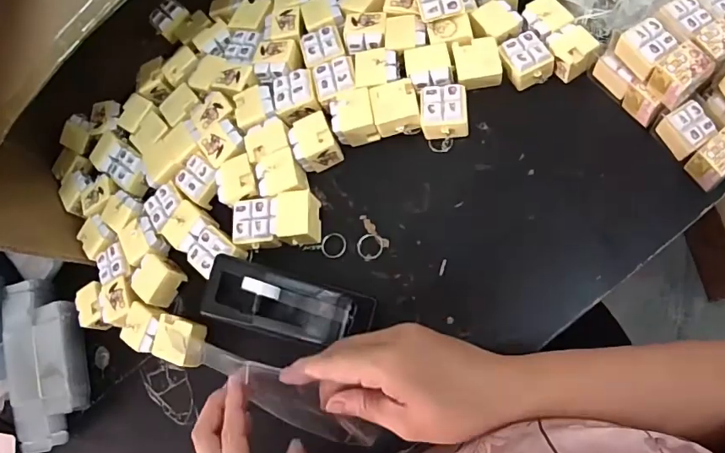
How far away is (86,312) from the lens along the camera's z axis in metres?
0.532

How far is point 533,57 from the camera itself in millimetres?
475

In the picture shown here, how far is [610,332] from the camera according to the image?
0.505 metres

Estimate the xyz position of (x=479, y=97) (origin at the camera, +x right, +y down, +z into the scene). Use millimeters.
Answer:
(116, -136, 518)

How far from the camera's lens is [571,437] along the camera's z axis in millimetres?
224

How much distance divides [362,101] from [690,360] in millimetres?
375

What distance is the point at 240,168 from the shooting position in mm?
519

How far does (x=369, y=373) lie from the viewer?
0.285 m

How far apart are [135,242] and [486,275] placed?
0.374 meters

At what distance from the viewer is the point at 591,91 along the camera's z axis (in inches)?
19.31

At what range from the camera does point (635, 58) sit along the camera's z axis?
42.0 centimetres

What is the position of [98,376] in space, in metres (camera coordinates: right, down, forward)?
(-0.334, 0.165, 0.559)

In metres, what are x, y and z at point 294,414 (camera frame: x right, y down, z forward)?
(-0.057, 0.141, 0.377)

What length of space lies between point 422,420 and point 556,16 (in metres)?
0.418

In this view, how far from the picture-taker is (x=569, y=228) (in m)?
0.459
